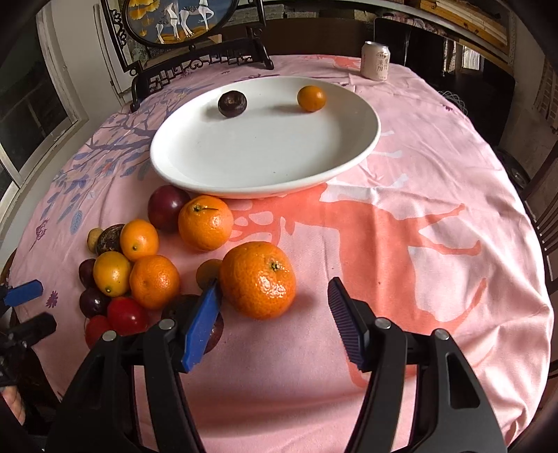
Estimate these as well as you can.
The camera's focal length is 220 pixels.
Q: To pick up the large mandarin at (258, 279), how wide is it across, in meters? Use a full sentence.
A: A grasp on the large mandarin at (258, 279) requires a jaw opening of about 0.039 m.
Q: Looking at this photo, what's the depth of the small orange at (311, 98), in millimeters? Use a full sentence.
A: The small orange at (311, 98) has a depth from the camera of 225 mm.
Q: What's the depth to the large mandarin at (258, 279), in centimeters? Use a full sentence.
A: In camera coordinates, the large mandarin at (258, 279) has a depth of 10.2 cm.
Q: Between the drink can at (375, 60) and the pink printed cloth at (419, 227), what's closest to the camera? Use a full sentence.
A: Checking the drink can at (375, 60) against the pink printed cloth at (419, 227), the one with less depth is the pink printed cloth.
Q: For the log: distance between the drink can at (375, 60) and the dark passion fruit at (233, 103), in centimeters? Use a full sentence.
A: The real-world distance between the drink can at (375, 60) and the dark passion fruit at (233, 103) is approximately 33.1 cm.
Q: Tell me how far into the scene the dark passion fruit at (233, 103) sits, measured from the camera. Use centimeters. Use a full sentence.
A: Looking through the camera, the dark passion fruit at (233, 103) is about 24.7 cm away.
